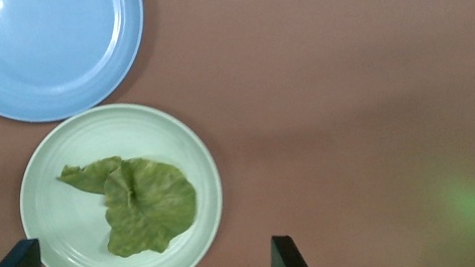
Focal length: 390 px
The horizontal offset in the image from the tool tip to the blue plate at pixel 30,5 is 0.126 m left.
The estimated depth of the leaf at pixel 88,178 from the camera is 0.366 m.
The TCP must translate sideways to align with the leaf at pixel 88,178, by 0.077 m left.
The range from the camera to the blue plate at pixel 30,5 is 0.350 m.
